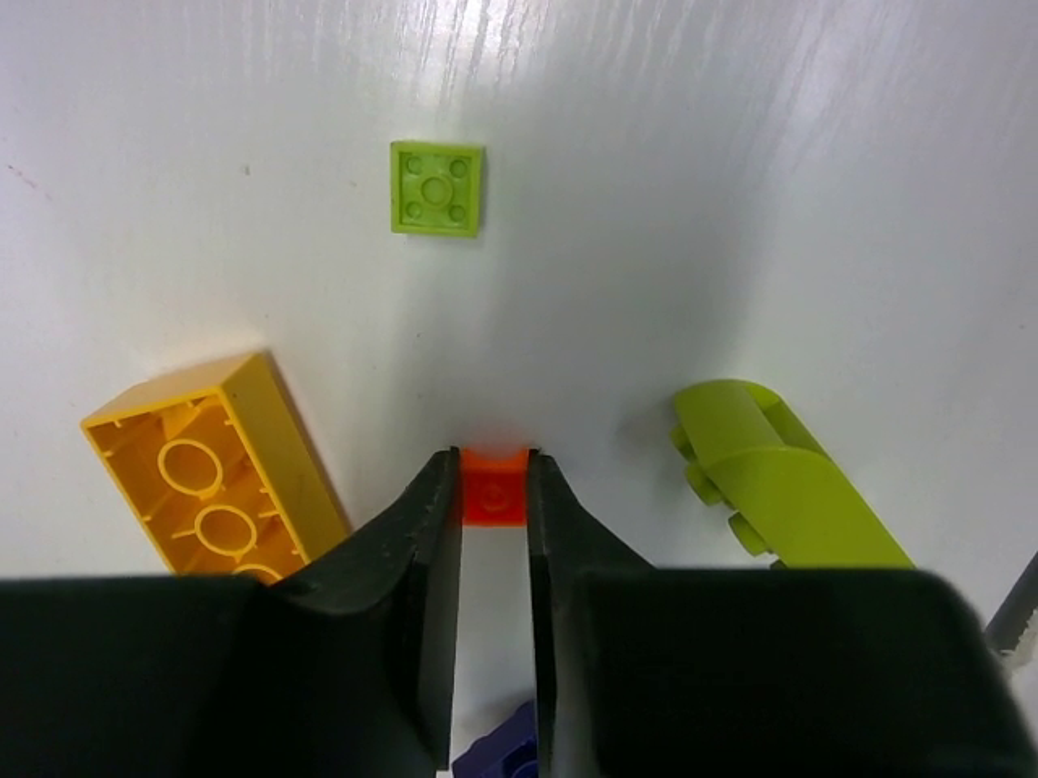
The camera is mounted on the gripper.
A guess about which side of the yellow lego located at <203, 449> the small red-orange lego located at <492, 482> is on turned out correct. Which side was guessed, right or left? Answer: Right.
Keeping the small red-orange lego located at <492, 482> visible while masking the yellow lego located at <203, 449>, from which side of the image should a card slide in: left or right? Answer: Left.
